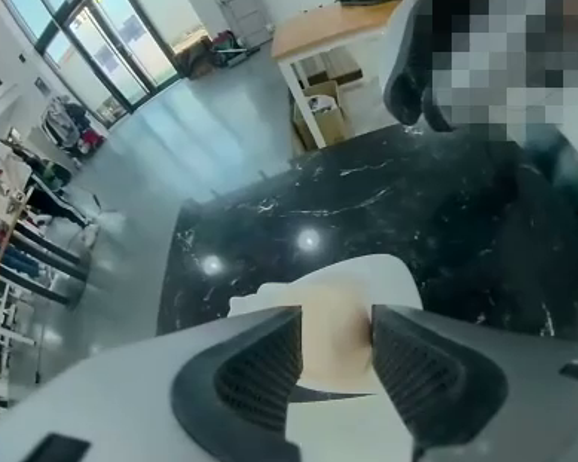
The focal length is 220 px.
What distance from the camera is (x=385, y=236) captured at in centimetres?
21.3

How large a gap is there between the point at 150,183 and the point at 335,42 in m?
2.268

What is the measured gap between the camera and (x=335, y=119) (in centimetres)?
141.5

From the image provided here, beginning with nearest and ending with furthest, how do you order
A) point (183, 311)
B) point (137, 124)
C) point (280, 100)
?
point (183, 311), point (280, 100), point (137, 124)

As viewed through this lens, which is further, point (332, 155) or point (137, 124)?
point (137, 124)

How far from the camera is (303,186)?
0.289m

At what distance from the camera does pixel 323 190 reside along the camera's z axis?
0.894ft

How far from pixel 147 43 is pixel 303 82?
11.120 feet

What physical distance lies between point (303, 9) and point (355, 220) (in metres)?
3.738

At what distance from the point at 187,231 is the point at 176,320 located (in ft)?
0.439

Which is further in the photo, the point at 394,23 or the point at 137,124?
the point at 137,124

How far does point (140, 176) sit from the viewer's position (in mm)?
2470

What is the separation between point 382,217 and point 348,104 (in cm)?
187.2

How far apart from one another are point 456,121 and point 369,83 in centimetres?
222.9

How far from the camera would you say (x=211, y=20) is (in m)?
2.441

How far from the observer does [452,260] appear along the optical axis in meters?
0.172

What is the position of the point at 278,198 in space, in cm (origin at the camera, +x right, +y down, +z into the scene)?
(-1.5, -4.3, 30.0)

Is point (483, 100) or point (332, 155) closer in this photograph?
point (483, 100)

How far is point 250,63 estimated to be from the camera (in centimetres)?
278.6

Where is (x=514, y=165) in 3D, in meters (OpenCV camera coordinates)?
(0.257, -0.067, 0.168)

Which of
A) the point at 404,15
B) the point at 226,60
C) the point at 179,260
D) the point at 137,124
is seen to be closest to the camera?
the point at 404,15

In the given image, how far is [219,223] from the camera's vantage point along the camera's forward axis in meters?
0.329

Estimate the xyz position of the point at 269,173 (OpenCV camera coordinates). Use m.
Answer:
(-0.030, -0.086, 0.330)
